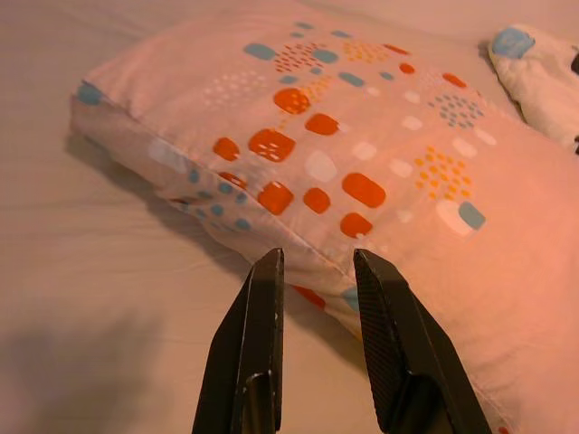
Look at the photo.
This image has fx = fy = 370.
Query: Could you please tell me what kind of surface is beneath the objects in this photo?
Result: They are on a plain, light-coloured surface that looks like a bed sheet.
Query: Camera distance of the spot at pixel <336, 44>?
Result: Around 411 mm.
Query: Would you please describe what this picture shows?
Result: A black two-fingered gripper is in front of a pale pillow with orange, yellow, white and blue-grey spots, lying on a plain light surface, with part of another pale fabric item at the upper right.
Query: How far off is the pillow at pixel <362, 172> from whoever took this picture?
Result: The camera is 313 mm from the pillow at pixel <362, 172>.
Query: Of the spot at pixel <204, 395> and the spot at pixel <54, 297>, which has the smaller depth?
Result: I'd say the spot at pixel <204, 395>.
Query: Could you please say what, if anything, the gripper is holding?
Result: The gripper does not appear to be holding anything, as its fingers are open with nothing clearly gripped between them.
